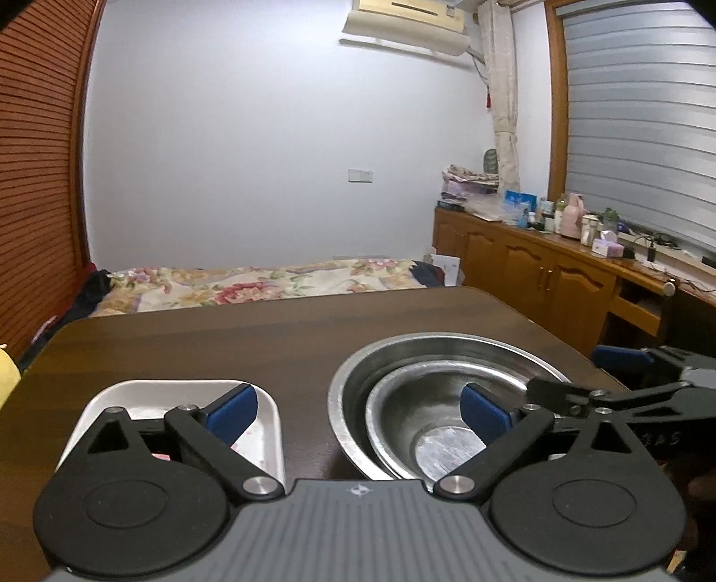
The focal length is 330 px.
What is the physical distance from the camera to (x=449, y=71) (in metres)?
1.98

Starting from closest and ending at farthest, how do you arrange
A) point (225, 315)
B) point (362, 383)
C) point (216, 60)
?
point (362, 383) → point (225, 315) → point (216, 60)

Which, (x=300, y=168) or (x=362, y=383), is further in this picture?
(x=300, y=168)

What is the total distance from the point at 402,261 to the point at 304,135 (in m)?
1.11

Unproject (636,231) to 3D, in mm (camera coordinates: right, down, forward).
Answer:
(1414, -413, 1261)

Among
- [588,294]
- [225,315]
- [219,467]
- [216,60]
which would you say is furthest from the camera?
[216,60]

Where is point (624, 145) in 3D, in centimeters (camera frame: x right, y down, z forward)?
(140.8, -88.9, 120.9)

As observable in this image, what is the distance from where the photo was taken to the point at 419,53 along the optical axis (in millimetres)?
1876

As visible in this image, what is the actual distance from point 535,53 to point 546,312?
5.878 feet

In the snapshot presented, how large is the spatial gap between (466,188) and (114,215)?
2408mm

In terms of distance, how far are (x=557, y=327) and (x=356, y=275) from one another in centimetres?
96.2

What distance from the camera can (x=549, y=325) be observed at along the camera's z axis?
140.6 cm

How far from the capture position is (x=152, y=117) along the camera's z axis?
5.058 ft

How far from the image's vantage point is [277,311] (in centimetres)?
43.6

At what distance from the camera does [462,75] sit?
2.02m

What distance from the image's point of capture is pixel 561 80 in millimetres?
1429

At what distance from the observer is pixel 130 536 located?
0.04m

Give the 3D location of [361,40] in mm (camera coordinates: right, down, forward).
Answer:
(-14, -1867, 1740)

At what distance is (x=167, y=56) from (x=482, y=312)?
2.38 m

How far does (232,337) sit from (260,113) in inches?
77.73

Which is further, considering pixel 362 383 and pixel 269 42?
pixel 269 42

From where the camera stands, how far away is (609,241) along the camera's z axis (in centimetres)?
117.3

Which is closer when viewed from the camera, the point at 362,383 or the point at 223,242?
the point at 362,383
